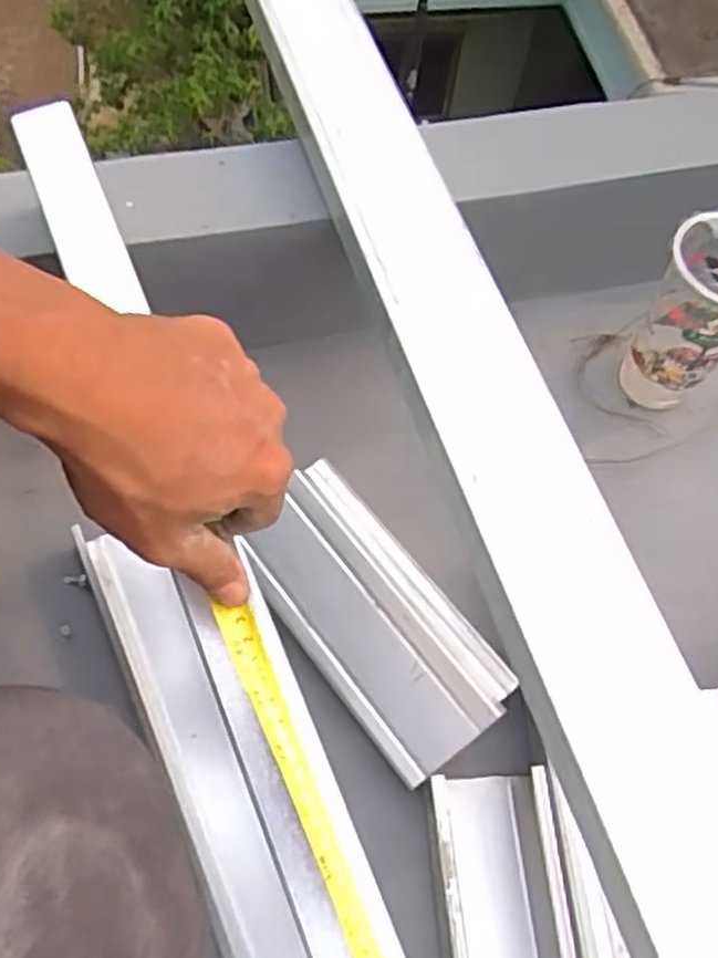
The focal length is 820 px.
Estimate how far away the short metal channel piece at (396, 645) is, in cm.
55.7
